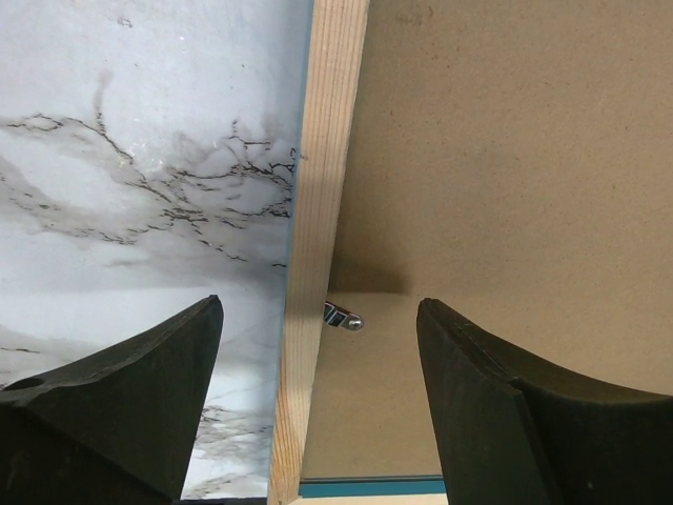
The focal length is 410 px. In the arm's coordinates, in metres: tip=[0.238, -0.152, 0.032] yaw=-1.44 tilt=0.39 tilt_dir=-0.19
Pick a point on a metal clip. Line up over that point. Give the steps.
Metal clip: at (334, 316)
Spot straight below the gripper: (321, 309)
Error right in the picture ≈ 0.006 m
Error up in the picture ≈ -0.010 m
Picture right, in the arm's axes = (cos(yaw), sin(yaw)) = (cos(-1.44), sin(-1.44)) = (0.130, -0.991)
Picture up, in the arm's axes = (-sin(yaw), cos(yaw)) = (0.991, 0.130)
Move = error right * picture right + error up * picture up = 0.006 * (0.130, -0.991) + (-0.010) * (0.991, 0.130) = (-0.009, -0.007) m
Goal = tip + move = (0.238, -0.152) + (-0.009, -0.007) = (0.229, -0.159) m
Length of the move = sqrt((-0.009)^2 + (-0.007)^2) = 0.011 m
Lined up to begin with (within 0.02 m)? 0.011 < 0.02, so yes
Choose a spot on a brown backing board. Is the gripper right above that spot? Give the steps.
Brown backing board: at (508, 189)
Spot straight below the gripper: (321, 309)
Error right in the picture ≈ 0.070 m
Error up in the picture ≈ 0.037 m
Picture right, in the arm's axes = (cos(yaw), sin(yaw)) = (cos(-1.44), sin(-1.44)) = (0.130, -0.991)
Picture up, in the arm's axes = (-sin(yaw), cos(yaw)) = (0.991, 0.130)
Move = error right * picture right + error up * picture up = 0.070 * (0.130, -0.991) + 0.037 * (0.991, 0.130) = (0.046, -0.065) m
Goal = tip + move = (0.238, -0.152) + (0.046, -0.065) = (0.284, -0.217) m
Length of the move = sqrt(0.046^2 + (-0.065)^2) = 0.080 m
Lined up (within 0.02 m)? 0.080 >= 0.02, so no
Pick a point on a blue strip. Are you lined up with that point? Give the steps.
Blue strip: at (428, 486)
Spot straight below the gripper: (321, 309)
Error right in the picture ≈ 0.056 m
Error up in the picture ≈ -0.131 m
Picture right, in the arm's axes = (cos(yaw), sin(yaw)) = (cos(-1.44), sin(-1.44)) = (0.130, -0.991)
Picture up, in the arm's axes = (-sin(yaw), cos(yaw)) = (0.991, 0.130)
Move = error right * picture right + error up * picture up = 0.056 * (0.130, -0.991) + (-0.131) * (0.991, 0.130) = (-0.123, -0.073) m
Goal = tip + move = (0.238, -0.152) + (-0.123, -0.073) = (0.115, -0.225) m
Length of the move = sqrt((-0.123)^2 + (-0.073)^2) = 0.143 m
Lined up (within 0.02 m)? 0.143 >= 0.02, so no
